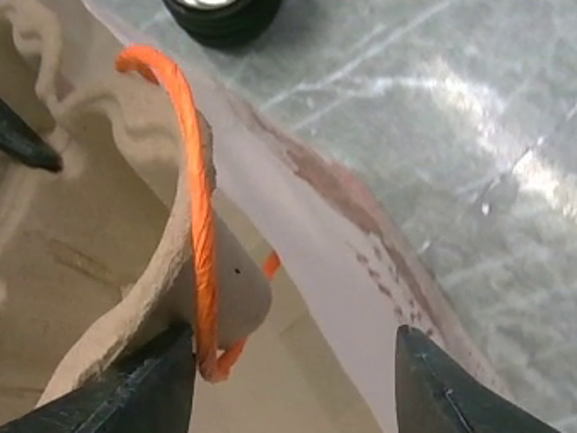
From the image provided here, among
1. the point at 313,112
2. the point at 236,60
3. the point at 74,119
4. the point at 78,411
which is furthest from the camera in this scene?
the point at 236,60

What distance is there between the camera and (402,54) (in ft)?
1.60

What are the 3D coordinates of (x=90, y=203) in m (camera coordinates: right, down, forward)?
(-0.057, -0.004, 0.198)

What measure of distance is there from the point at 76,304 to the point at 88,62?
0.08 m

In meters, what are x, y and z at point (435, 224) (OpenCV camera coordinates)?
(0.099, 0.005, 0.450)

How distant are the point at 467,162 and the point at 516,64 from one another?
72mm

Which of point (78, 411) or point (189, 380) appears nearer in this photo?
point (78, 411)

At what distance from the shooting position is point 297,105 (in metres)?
0.52

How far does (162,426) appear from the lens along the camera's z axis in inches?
4.72

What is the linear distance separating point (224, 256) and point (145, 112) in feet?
0.14

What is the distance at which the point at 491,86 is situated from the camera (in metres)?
0.45

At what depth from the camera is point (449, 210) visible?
0.45 meters

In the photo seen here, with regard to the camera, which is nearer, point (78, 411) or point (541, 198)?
point (78, 411)

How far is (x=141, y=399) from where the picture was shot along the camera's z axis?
107 millimetres

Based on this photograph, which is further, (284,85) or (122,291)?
(284,85)

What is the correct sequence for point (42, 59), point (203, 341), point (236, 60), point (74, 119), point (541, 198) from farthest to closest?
point (236, 60) → point (541, 198) → point (42, 59) → point (74, 119) → point (203, 341)

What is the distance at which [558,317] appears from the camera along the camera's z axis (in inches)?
15.75

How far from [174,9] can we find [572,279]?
33.0 cm

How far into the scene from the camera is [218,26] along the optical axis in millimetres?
505

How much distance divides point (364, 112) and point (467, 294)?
0.500ft

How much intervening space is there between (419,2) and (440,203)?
0.15 m

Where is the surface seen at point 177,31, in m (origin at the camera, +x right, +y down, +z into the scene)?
(-0.095, -0.158, 0.594)

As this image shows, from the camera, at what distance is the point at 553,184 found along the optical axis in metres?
0.42
